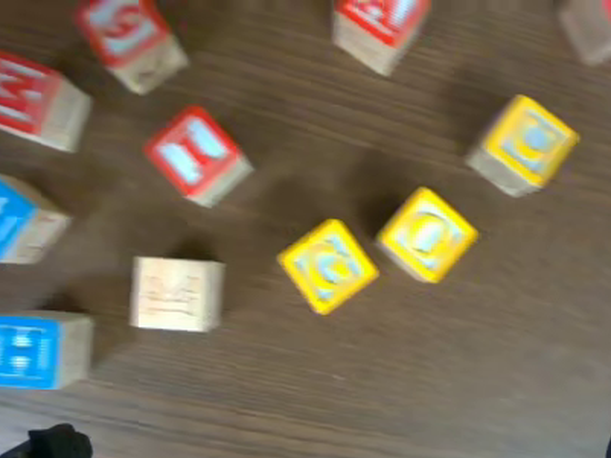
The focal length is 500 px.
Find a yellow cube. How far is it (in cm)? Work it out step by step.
Pixel: (427, 236)
Edge pixels: (398, 213), (455, 261)
Apparent size = sqrt((455 - 398)^2 + (261 - 213)^2) = 75 px
Physical size ≈ 3.2 cm
Distance = focal length * physical size / apparent size = 500 * 3.2 / 75 = 21.3 cm
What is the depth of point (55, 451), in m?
0.081
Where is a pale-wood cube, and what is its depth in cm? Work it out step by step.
Pixel: (175, 298)
Edge pixels: (174, 328), (179, 260)
Apparent size = sqrt((179 - 174)^2 + (328 - 260)^2) = 68 px
Physical size ≈ 2.9 cm
Distance = focal length * physical size / apparent size = 500 * 2.9 / 68 = 21.3 cm
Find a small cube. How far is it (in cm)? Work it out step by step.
Pixel: (527, 142)
Edge pixels: (492, 126), (554, 172)
Apparent size = sqrt((554 - 492)^2 + (172 - 126)^2) = 77 px
Physical size ≈ 3.4 cm
Distance = focal length * physical size / apparent size = 500 * 3.4 / 77 = 22.1 cm
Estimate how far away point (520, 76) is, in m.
0.246
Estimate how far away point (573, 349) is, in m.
0.246
